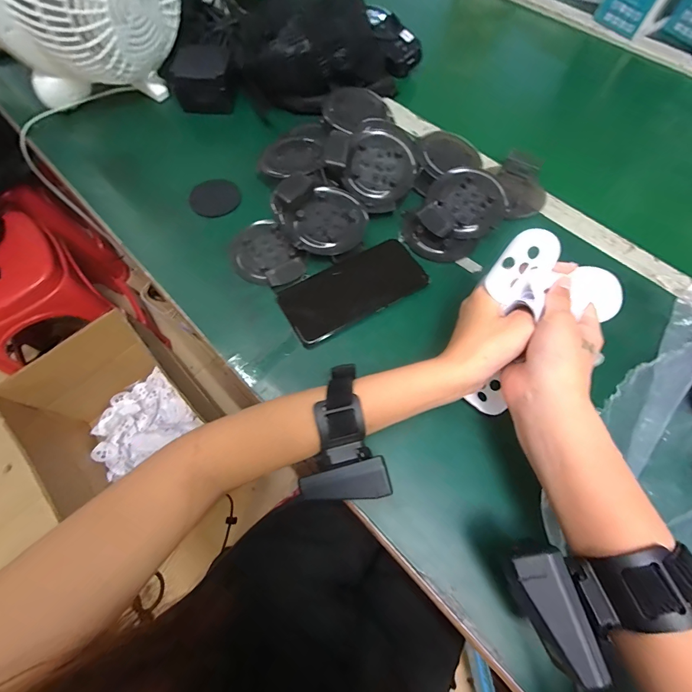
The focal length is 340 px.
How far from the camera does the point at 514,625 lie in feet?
0.823

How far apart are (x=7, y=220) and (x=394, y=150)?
925mm

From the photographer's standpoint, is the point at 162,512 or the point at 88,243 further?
the point at 88,243

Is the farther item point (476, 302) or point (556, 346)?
point (476, 302)

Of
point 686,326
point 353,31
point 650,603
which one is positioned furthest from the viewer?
point 353,31

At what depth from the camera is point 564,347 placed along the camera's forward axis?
0.249 m

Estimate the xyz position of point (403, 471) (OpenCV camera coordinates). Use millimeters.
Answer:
(50, 107, 293)

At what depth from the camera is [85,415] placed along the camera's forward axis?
39.84 inches

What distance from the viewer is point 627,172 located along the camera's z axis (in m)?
0.710

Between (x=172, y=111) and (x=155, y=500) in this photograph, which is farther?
(x=172, y=111)

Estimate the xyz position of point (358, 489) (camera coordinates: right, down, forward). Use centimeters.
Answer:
(1.0, 11.0, 26.3)

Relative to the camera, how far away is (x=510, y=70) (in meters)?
0.742

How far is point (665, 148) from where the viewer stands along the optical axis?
0.648m

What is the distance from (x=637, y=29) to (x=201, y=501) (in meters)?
0.921

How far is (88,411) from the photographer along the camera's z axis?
101.7 cm

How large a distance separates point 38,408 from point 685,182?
1.551 meters

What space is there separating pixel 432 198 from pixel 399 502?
0.335 meters

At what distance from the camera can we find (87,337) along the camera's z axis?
2.760 feet

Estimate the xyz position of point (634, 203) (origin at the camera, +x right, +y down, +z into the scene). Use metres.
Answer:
(0.637, -0.314, 0.755)

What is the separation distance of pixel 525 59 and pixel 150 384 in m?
1.280

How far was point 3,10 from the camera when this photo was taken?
37.9 centimetres

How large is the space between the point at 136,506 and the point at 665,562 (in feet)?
0.982

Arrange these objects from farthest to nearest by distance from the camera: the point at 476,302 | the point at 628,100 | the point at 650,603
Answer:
1. the point at 628,100
2. the point at 476,302
3. the point at 650,603
